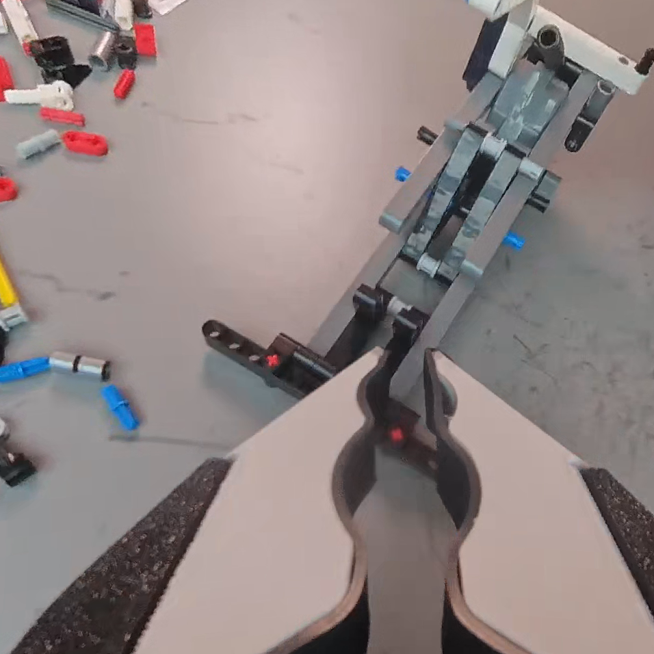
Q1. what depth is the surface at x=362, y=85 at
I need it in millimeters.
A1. Roughly 298 mm.

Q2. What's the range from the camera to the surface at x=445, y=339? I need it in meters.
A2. Roughly 0.220 m.

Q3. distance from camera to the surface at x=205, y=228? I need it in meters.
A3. Roughly 0.237 m.

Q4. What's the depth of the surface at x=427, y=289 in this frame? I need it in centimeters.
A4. Roughly 23.3 cm.

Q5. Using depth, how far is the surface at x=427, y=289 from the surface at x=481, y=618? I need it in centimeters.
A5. Roughly 17.9 cm.

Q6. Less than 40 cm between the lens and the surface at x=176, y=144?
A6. Yes.

